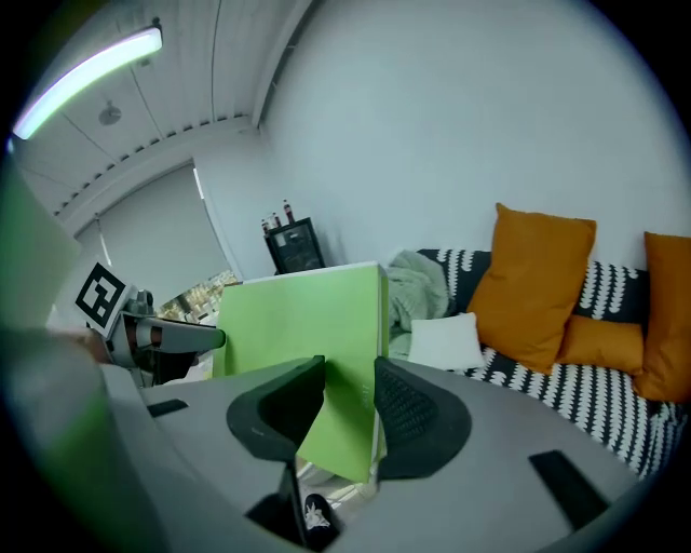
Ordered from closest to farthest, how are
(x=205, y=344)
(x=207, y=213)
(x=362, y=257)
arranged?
(x=205, y=344)
(x=362, y=257)
(x=207, y=213)

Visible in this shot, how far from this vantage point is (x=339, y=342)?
0.115 metres

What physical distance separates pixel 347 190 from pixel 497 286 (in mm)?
1168

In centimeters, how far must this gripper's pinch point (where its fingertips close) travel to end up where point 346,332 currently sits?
1.6

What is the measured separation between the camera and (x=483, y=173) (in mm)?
508

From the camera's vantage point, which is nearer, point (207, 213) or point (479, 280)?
point (479, 280)

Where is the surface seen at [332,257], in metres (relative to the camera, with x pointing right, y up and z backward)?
(-0.221, 0.227, -1.838)

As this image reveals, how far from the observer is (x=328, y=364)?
11.3 cm

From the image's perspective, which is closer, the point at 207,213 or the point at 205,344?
the point at 205,344

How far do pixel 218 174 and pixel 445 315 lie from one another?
299.3cm

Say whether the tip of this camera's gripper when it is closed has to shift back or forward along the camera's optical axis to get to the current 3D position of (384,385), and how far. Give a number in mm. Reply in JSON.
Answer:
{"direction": "back", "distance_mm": 22}

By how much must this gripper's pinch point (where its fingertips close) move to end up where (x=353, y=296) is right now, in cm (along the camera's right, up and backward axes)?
(0.9, 3.9, -1.4)

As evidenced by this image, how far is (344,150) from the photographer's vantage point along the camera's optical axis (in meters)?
1.026

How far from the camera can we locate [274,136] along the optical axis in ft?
5.480

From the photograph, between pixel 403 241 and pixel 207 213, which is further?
pixel 207 213

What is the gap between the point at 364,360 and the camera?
0.354 ft

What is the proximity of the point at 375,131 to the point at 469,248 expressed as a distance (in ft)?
2.850

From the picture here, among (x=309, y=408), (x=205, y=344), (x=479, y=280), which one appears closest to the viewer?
(x=309, y=408)

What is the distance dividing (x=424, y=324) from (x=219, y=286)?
263.5 cm

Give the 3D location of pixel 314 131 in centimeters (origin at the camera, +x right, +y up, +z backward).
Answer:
(-32.5, 129.4, -113.9)

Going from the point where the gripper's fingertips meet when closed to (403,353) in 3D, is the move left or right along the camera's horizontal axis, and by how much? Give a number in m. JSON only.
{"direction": "right", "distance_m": 0.208}

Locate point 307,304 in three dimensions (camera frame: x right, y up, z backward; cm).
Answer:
(-3.6, -2.2, -12.9)

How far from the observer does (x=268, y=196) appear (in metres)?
2.110

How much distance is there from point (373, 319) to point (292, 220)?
5.374 ft

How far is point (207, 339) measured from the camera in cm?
15.3

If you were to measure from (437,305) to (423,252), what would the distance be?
334 millimetres

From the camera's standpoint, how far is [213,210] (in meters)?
1.743
